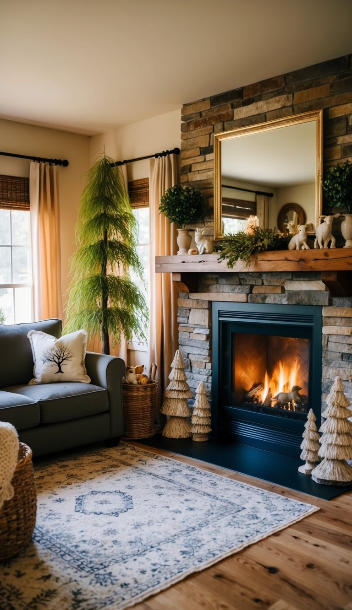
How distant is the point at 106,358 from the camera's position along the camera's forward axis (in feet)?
13.3

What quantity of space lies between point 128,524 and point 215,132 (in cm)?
295

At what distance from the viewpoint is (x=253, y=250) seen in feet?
12.2

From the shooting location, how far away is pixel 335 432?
127 inches

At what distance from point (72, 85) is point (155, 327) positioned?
6.69ft

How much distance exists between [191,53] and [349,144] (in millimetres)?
1153

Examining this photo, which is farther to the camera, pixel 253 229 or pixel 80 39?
pixel 253 229

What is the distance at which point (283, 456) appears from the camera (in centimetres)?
382

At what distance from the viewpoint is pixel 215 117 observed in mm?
4293

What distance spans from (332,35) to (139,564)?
9.84 feet

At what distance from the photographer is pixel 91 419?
386 cm

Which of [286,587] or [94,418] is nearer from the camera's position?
[286,587]

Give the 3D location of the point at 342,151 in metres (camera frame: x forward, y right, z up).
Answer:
(3.52, 1.07, 0.98)

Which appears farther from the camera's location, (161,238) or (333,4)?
(161,238)

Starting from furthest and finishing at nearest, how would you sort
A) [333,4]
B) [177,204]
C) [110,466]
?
[177,204]
[110,466]
[333,4]

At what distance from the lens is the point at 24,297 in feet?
17.0

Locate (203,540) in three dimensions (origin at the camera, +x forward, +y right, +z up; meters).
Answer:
(2.56, 0.13, -1.10)

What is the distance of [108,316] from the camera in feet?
14.5

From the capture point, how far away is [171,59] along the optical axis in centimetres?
356

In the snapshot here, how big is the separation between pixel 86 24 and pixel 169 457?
275 cm

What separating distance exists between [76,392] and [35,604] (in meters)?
1.80

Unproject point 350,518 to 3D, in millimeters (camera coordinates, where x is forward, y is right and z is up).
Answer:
(2822, 898, -1097)

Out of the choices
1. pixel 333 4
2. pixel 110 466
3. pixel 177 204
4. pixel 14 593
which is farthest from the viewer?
pixel 177 204
